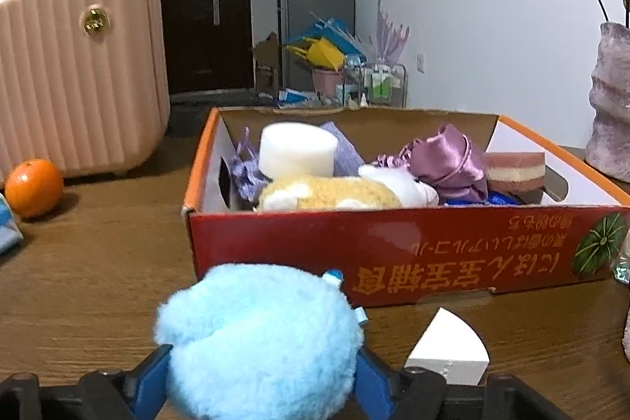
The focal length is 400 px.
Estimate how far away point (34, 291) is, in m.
0.262
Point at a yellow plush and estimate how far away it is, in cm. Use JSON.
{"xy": [325, 193], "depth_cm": 25.0}
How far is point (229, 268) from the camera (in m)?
0.166
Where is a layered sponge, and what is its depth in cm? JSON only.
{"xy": [515, 165], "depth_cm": 27.9}
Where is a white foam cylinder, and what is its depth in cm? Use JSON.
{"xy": [299, 149], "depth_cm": 28.7}
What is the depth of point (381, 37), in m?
2.046
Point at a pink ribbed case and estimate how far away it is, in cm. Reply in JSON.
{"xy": [44, 76], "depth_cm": 34.1}
